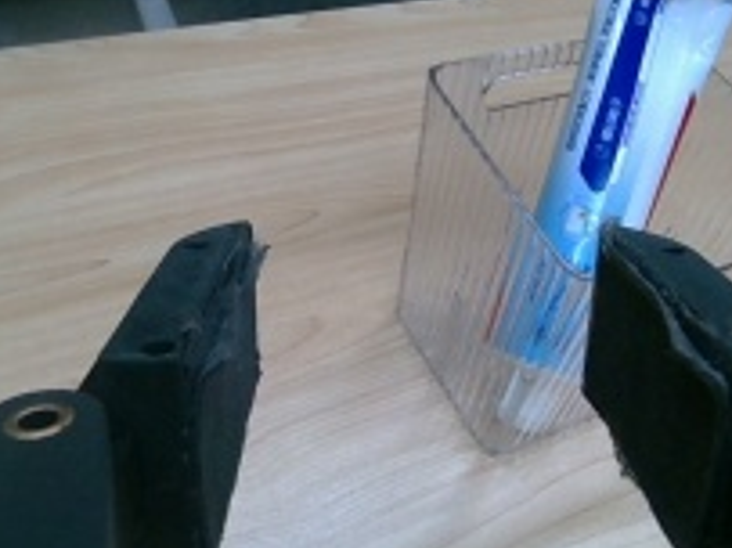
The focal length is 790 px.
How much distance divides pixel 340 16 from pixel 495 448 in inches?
12.34

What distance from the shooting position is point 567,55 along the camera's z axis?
27.9 cm

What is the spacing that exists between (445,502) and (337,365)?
0.068m

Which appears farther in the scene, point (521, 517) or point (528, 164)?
point (528, 164)

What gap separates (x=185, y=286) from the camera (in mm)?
85

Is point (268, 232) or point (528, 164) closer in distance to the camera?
point (528, 164)

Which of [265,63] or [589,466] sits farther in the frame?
[265,63]

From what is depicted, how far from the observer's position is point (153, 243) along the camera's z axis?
343 mm

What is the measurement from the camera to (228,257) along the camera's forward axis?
9.2 centimetres

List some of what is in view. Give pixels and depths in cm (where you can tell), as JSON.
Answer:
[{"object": "bin", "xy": [593, 243]}, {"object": "tube", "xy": [640, 95], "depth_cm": 26.8}]

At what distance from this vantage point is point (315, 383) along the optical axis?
305 millimetres

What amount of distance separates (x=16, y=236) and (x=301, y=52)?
0.671 feet

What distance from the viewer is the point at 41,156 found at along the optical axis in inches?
14.62

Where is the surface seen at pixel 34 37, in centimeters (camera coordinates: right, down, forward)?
(-66.8, -47.6, 154.1)

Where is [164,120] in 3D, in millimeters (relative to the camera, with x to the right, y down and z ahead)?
(-105, -80, 402)

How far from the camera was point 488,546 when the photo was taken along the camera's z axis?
271mm

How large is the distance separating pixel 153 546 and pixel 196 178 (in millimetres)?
311

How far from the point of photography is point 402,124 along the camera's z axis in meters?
0.426
